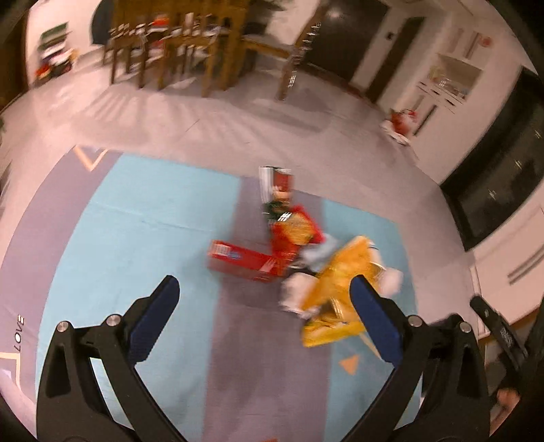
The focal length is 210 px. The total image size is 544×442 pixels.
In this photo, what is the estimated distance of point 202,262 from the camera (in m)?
0.273

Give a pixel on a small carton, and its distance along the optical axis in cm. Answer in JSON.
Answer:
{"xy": [275, 182], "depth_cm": 29.0}

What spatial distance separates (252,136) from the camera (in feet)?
3.419

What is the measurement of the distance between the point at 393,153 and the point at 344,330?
198.6 centimetres

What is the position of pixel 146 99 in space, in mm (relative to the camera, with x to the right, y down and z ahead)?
(-749, -762, 1016)

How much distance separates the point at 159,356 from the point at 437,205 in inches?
84.45

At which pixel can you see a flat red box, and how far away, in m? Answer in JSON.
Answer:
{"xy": [241, 260], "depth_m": 0.233}

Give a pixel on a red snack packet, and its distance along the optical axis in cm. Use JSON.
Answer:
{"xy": [294, 231], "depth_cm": 28.8}

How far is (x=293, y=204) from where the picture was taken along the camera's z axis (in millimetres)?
386

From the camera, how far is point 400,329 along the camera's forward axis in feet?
0.199

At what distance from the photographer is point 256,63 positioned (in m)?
2.056

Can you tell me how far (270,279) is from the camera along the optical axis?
275 mm

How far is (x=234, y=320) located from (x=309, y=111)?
5.469ft

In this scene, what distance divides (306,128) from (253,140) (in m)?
0.485

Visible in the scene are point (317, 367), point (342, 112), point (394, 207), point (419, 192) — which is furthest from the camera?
point (342, 112)

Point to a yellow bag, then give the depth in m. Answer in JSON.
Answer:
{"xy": [340, 289], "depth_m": 0.231}

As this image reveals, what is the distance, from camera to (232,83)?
1364 mm

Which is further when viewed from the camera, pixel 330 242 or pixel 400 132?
pixel 400 132

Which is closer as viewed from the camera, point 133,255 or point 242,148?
point 133,255

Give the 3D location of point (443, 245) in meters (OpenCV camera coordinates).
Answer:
(1.322, 0.194, 1.113)

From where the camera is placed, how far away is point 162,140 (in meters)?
0.840
